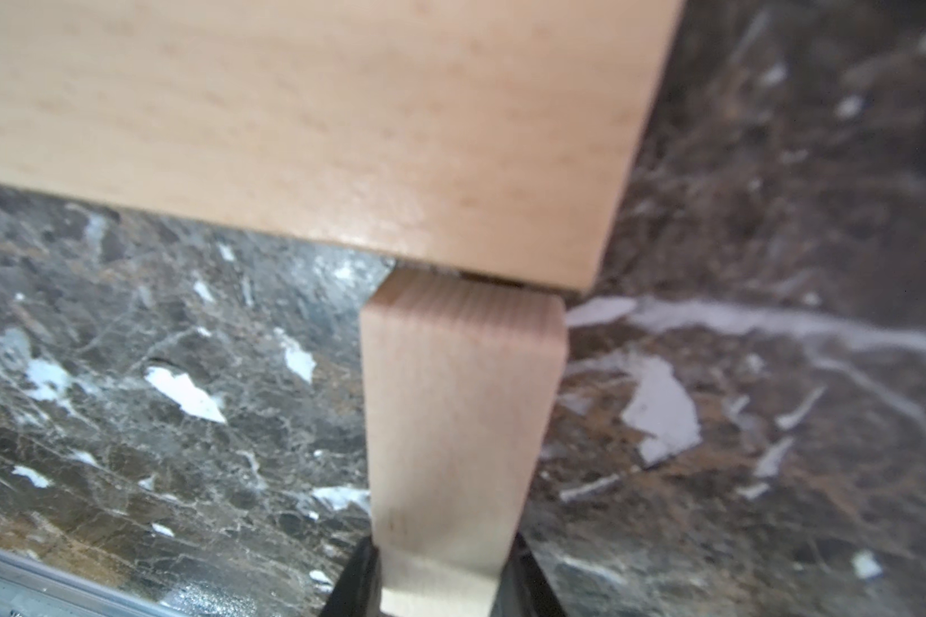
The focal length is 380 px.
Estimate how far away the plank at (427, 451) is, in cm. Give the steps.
Real size ≈ 2.8 cm
Endpoints: (367, 440), (533, 471)
Size in the image = √((533 − 367)² + (471 − 440)²) = 169 px
Depth = focal length × real size / size in the image = 380 × 2.8 / 169 = 6.3 cm
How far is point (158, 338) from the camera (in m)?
0.089
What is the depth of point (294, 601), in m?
0.152
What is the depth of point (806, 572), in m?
0.081
